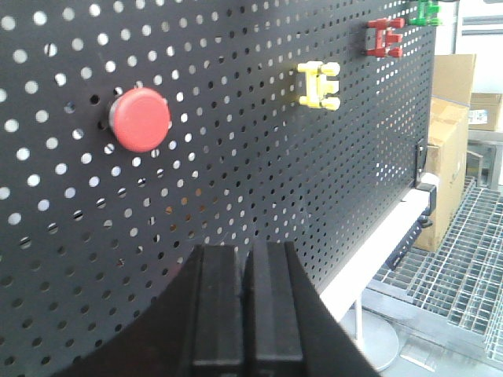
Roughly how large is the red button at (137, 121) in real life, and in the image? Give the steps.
True span ~ 4.0 cm
Opposite edges: (118, 141), (163, 96)
Span in pixels = sqrt((163 - 118)**2 + (141 - 96)**2) = 64 px
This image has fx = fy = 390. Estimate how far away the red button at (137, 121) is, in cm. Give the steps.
Depth = focal length * true span / span in pixels = 390 * 4.0 / 64 = 24.4 cm
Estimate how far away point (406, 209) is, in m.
0.704
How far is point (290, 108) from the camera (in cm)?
38.7
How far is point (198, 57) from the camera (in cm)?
28.5
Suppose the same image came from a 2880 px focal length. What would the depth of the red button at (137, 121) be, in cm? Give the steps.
Depth = focal length * true span / span in pixels = 2880 * 4.0 / 64 = 180.0 cm
